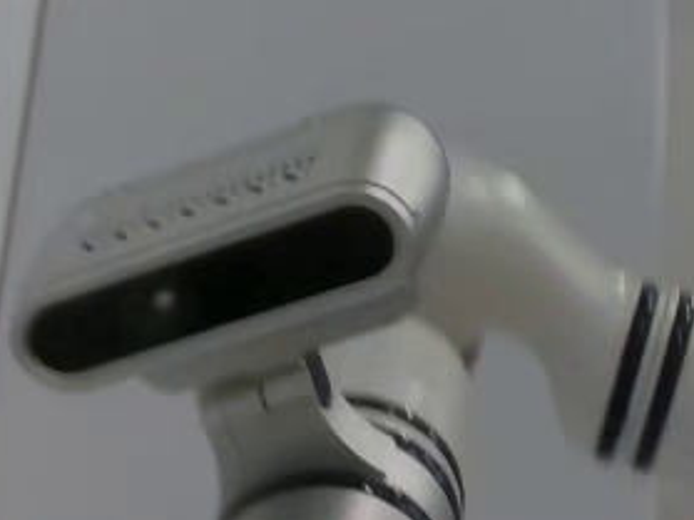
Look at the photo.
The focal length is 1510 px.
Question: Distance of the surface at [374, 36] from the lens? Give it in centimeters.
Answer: About 88.1 cm.

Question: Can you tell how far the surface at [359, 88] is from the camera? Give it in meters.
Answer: Roughly 0.876 m from the viewpoint.

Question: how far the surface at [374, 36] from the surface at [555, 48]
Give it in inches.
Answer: Straight line: 4.2 in.

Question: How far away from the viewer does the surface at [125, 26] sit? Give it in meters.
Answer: Close to 0.900 m.

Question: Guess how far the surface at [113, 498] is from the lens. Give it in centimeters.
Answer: It's roughly 85.1 cm from the lens.

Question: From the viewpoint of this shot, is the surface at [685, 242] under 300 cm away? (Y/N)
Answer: Y

